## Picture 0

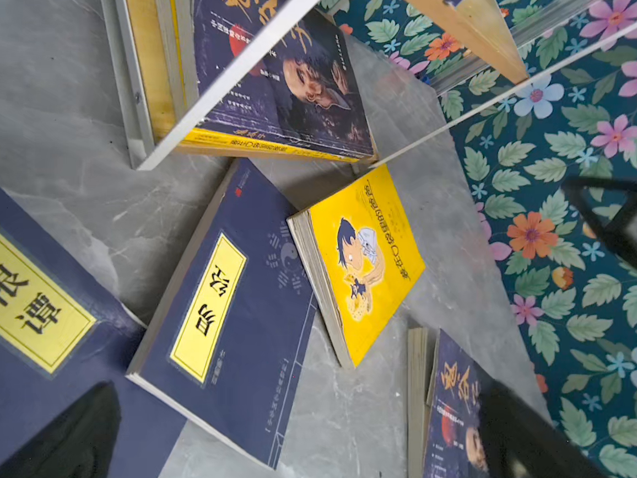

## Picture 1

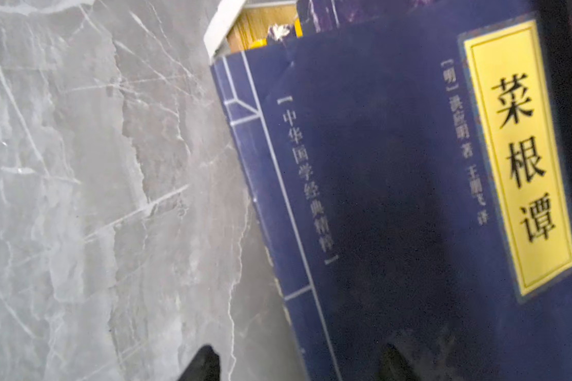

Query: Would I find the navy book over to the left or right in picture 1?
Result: right
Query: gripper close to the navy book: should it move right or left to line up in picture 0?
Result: left
